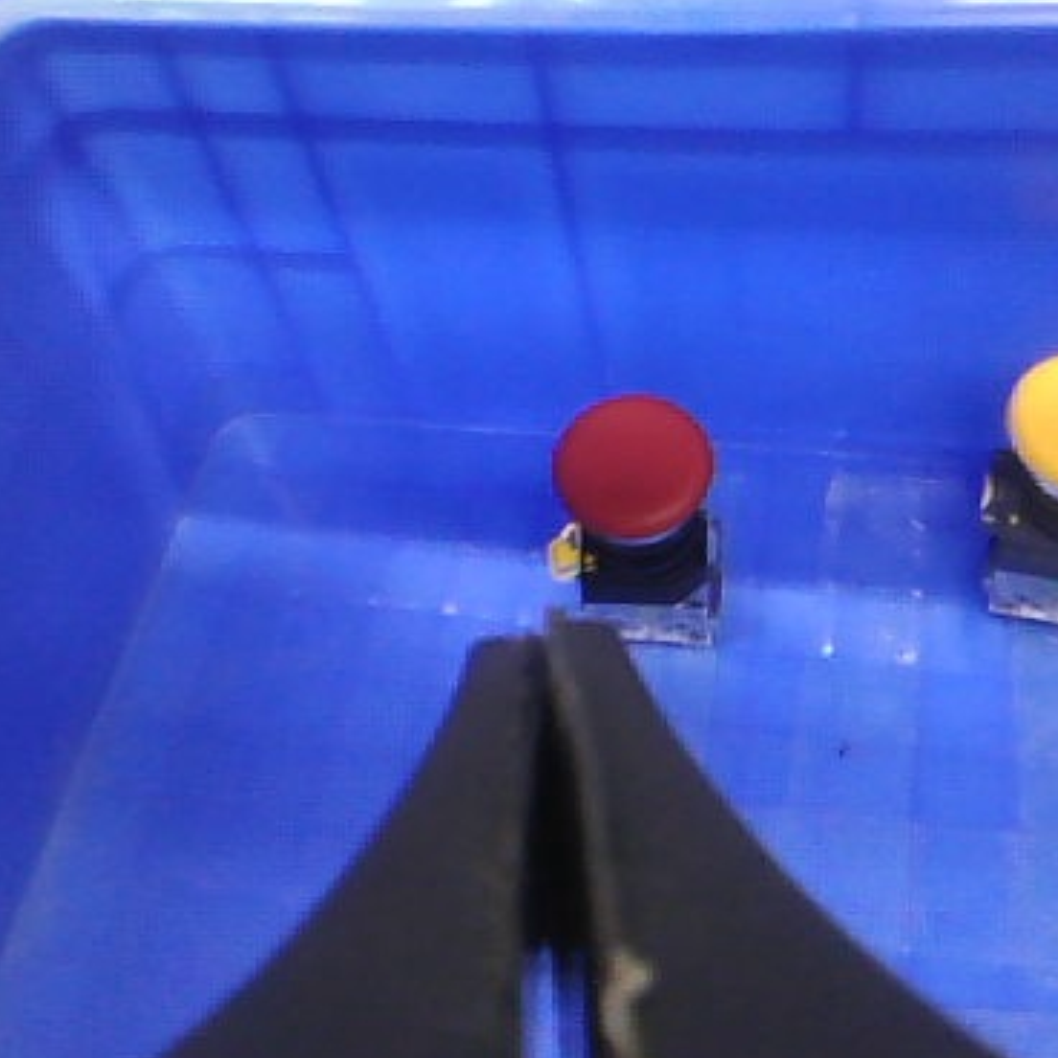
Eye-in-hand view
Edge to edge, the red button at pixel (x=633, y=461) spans 0.036 m.
